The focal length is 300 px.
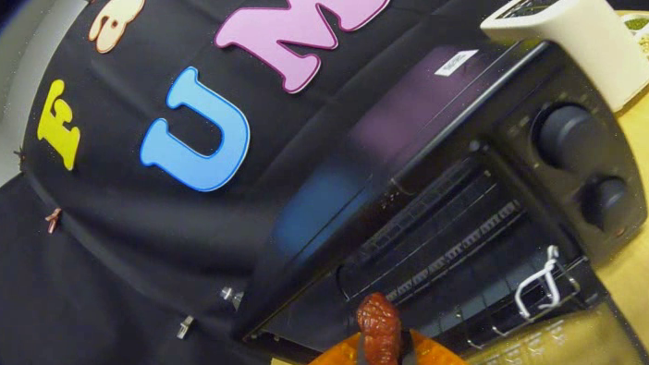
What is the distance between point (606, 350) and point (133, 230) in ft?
3.73

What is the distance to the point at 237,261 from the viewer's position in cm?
87.7

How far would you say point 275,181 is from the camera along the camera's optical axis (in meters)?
0.78

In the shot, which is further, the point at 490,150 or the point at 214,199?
the point at 214,199

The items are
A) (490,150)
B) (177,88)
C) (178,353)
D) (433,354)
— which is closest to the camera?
(433,354)

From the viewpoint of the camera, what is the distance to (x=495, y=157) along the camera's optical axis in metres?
0.13

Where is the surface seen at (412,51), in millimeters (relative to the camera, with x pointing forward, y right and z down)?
(632, 190, -361)

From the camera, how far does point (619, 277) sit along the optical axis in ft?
0.45

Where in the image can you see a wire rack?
(446, 237)

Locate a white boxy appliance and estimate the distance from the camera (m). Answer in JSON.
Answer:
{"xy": [581, 38], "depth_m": 0.176}

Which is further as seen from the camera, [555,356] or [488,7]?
[488,7]

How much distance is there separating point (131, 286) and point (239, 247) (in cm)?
56.3

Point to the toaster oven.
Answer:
[429,172]

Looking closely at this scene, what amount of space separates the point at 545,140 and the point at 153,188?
0.94 m

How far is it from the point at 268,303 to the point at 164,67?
0.79 m

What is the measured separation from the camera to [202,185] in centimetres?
80.3

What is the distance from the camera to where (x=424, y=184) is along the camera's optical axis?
137 millimetres

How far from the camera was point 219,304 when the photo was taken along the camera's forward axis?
0.94 metres

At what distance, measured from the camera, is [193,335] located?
2.929 ft

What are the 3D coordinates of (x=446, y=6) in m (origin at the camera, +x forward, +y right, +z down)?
(0.575, 0.261, -0.502)
